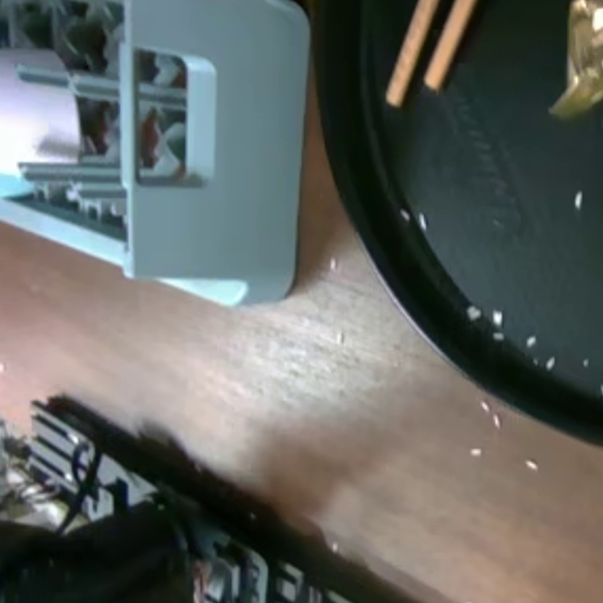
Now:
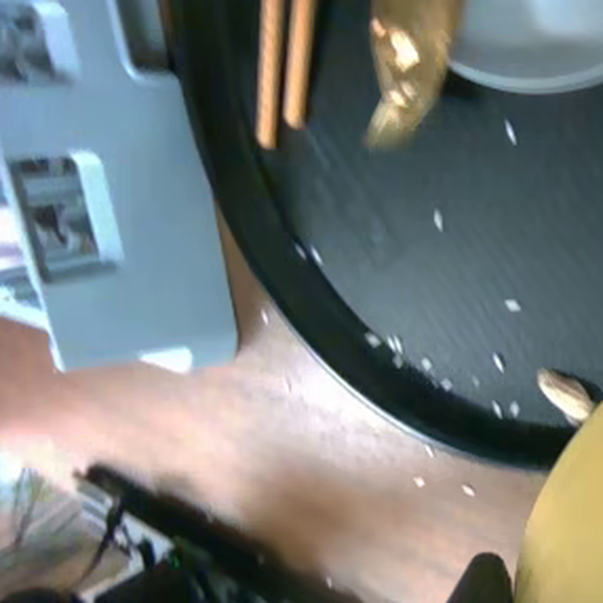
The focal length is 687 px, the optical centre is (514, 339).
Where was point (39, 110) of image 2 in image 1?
[174, 6]
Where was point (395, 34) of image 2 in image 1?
[600, 14]
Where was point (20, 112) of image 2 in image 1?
[157, 3]
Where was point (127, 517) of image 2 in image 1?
[101, 456]
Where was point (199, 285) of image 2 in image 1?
[272, 221]
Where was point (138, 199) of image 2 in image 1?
[239, 119]
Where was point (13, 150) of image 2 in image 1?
[138, 41]
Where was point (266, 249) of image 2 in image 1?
[364, 196]
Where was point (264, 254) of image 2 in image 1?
[361, 200]
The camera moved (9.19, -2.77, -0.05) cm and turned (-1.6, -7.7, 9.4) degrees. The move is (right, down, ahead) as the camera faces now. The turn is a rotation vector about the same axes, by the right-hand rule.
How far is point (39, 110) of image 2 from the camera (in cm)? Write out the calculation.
Match in image 1: (174, 6)
Lens distortion: too large to triangulate
Estimated depth ≈ 32.6 cm
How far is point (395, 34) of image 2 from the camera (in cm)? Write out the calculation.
Match in image 1: (600, 14)
Lens distortion: small
With the camera's turn undone = (600, 14) rotated by (1.6, 7.7, -9.4) degrees = (639, -35)
Disparity in x = 639 − 395 = 244 px
Pixels from centre = 639 − 514 = 125 px
Depth = (focal length × move right − pixels from centre × move ahead) / disparity = (687 × 9.19 − 125 × (-0.05)) / 244 = (6313.53 − (-6.25)) / 244 = 6319.78 / 244 = 25.9 cm
